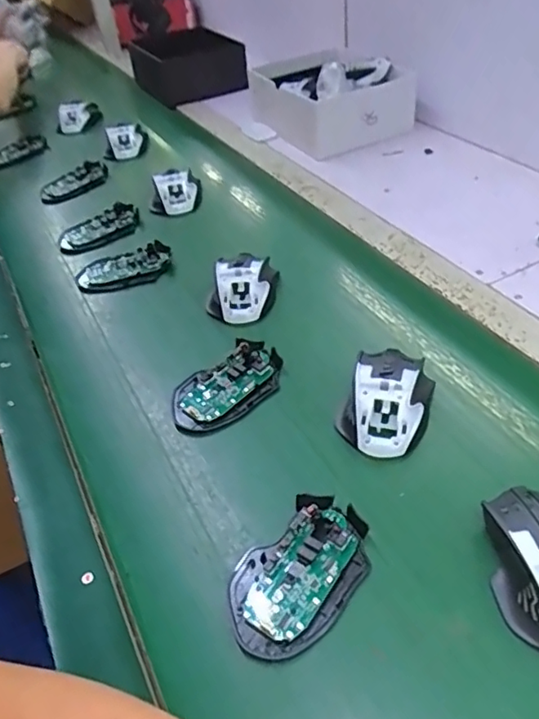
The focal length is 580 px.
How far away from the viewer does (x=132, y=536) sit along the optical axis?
439 millimetres

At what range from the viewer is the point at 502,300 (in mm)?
601

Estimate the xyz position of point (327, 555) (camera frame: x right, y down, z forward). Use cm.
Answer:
(4.0, 13.6, 39.8)

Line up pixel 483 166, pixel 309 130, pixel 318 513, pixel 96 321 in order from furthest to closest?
pixel 309 130, pixel 483 166, pixel 96 321, pixel 318 513

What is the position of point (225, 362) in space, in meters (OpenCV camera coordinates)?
(-0.042, 0.003, 0.551)

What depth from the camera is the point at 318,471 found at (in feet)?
1.484

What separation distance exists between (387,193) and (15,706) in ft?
2.371

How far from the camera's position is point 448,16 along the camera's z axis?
2.927 feet

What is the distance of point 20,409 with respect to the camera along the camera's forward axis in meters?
0.556

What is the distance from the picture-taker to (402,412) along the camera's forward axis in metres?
0.470

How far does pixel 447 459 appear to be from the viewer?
460mm

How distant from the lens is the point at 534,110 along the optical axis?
0.958 metres

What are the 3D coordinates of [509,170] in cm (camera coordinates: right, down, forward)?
(33.6, -26.5, 80.9)

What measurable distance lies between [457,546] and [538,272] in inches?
14.35

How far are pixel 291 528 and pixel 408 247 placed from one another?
416mm

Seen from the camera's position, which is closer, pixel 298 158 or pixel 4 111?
pixel 298 158

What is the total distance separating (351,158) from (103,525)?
0.692 metres

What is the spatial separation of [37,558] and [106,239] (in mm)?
458

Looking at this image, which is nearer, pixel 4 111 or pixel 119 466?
pixel 119 466

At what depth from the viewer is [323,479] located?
446 millimetres

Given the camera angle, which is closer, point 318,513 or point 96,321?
point 318,513

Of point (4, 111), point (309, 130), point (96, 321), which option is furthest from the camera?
point (4, 111)

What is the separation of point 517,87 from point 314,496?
835 millimetres
